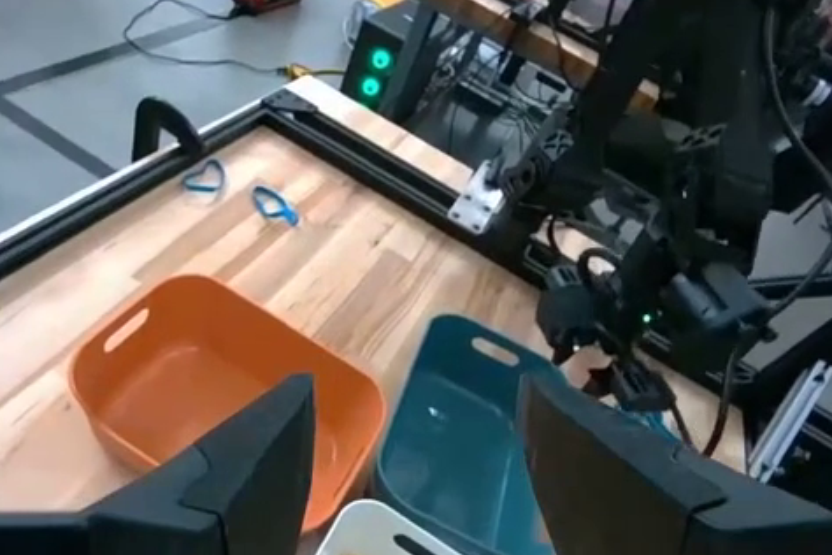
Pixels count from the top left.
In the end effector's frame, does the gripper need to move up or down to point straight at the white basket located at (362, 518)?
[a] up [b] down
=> [b] down
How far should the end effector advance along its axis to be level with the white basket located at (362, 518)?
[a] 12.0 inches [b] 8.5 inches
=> [b] 8.5 inches
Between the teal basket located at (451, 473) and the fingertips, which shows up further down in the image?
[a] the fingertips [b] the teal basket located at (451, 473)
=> [b] the teal basket located at (451, 473)
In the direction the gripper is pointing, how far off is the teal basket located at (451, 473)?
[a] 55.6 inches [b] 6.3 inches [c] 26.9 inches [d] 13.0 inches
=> [d] 13.0 inches
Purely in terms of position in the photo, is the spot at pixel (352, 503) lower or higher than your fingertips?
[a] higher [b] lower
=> [b] lower
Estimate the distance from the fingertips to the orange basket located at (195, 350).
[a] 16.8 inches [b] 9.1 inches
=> [a] 16.8 inches
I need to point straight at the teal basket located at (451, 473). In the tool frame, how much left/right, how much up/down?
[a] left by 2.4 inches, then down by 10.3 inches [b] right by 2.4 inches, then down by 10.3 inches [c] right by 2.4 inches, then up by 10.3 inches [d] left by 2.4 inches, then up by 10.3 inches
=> [b] right by 2.4 inches, then down by 10.3 inches
